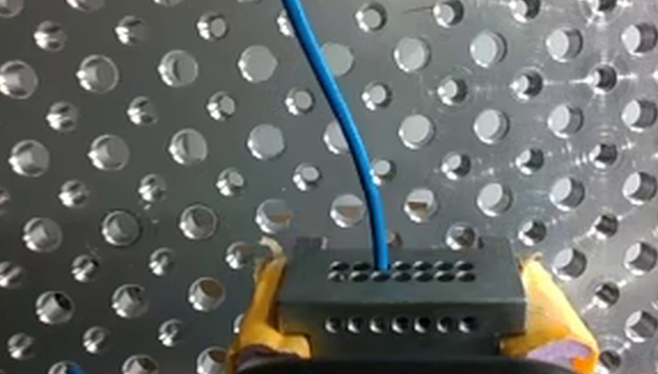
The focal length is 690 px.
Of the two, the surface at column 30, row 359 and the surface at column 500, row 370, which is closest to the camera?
surface at column 500, row 370

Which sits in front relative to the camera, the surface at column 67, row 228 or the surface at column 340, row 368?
surface at column 340, row 368

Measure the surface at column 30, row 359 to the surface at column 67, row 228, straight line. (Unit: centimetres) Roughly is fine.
4

